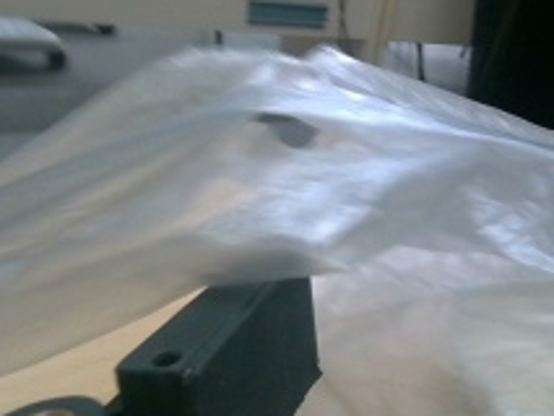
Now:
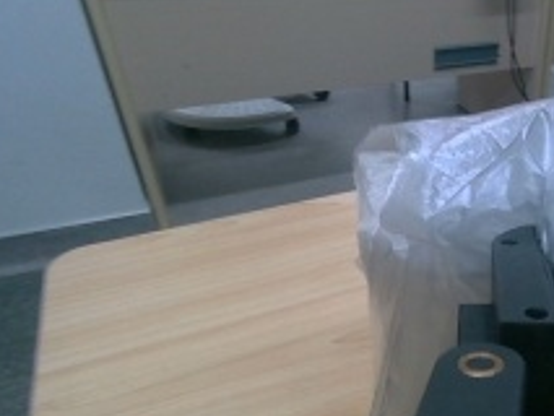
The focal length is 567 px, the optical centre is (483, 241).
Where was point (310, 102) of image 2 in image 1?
[90, 35]
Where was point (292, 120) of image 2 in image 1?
[57, 53]
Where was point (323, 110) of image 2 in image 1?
[106, 47]
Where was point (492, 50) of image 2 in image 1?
[319, 13]
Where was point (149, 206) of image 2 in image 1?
out of view
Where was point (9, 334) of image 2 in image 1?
out of view
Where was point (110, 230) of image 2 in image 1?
out of view
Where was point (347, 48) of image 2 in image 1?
out of view
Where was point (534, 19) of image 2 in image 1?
out of view
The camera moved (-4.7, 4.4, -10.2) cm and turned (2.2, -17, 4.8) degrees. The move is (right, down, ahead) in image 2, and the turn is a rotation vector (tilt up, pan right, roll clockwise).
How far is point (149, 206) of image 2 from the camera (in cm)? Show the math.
Match in image 1: out of view, so can't triangulate
Estimated depth: about 139.6 cm
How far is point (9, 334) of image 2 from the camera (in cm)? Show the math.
Match in image 1: out of view, so can't triangulate
Estimated depth: about 113.2 cm
